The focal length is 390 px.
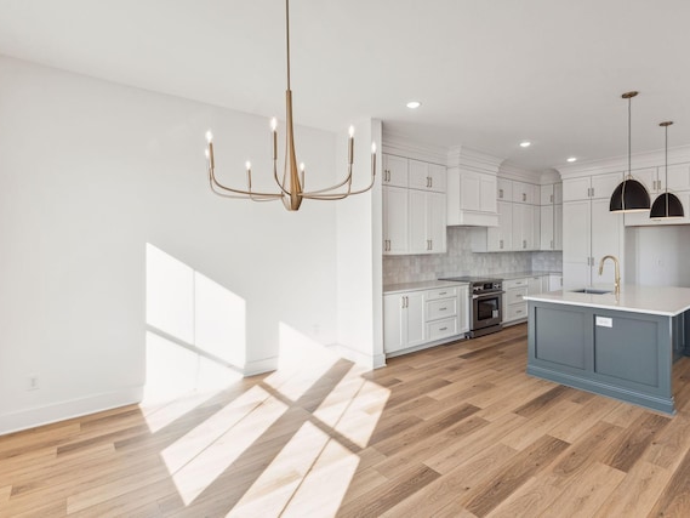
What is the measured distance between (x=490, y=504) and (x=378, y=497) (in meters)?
0.59

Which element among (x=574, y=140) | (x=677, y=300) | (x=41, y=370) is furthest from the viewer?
(x=574, y=140)

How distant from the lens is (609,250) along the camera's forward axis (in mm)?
6228

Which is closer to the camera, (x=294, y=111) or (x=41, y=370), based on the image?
(x=41, y=370)

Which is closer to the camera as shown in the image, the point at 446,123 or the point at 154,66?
the point at 154,66

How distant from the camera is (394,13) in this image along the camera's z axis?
2.37 meters

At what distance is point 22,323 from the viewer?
2904 millimetres

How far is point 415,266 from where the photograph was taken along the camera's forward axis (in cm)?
576

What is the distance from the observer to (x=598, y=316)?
141 inches

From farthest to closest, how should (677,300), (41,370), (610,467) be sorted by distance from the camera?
(677,300) > (41,370) > (610,467)

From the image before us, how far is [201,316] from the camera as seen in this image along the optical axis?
3.72m

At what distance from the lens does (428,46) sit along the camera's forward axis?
275 cm

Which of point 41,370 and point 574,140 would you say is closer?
point 41,370

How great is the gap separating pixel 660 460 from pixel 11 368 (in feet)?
14.8

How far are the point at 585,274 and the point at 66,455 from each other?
7.10 m

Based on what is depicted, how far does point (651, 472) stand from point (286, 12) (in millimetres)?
3431

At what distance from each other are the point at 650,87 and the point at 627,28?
1253mm

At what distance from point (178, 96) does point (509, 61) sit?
284cm

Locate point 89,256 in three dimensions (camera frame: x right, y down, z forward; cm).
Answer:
(-209, -2, 316)

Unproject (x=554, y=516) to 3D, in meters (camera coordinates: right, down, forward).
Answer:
(1.07, 1.31, 2.00)

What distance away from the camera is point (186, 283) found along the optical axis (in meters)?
3.63

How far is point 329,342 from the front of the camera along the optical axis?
4.70 m

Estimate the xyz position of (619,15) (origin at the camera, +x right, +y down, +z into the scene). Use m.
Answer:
(1.65, -1.47, 2.37)
